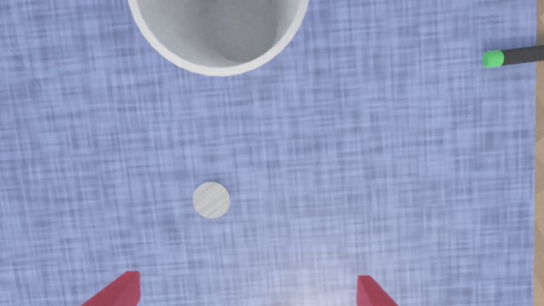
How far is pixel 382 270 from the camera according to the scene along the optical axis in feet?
0.83

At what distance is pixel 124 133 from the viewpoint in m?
0.24

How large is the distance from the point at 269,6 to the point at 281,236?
0.14 m

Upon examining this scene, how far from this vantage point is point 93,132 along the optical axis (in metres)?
0.25

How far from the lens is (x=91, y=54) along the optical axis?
0.24 m

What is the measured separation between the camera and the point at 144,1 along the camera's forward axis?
151mm

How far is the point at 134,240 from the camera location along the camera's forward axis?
0.26m

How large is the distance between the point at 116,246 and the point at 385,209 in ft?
0.58

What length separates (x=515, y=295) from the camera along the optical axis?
0.833 feet

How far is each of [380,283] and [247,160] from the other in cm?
11.9

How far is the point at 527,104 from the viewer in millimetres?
237

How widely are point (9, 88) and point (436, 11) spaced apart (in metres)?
0.27

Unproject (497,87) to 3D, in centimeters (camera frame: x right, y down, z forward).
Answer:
(13.7, -4.0, 23.6)

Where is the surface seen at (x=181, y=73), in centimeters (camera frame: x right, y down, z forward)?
(-5.6, -4.9, 23.9)

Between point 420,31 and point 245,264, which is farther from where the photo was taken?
point 245,264
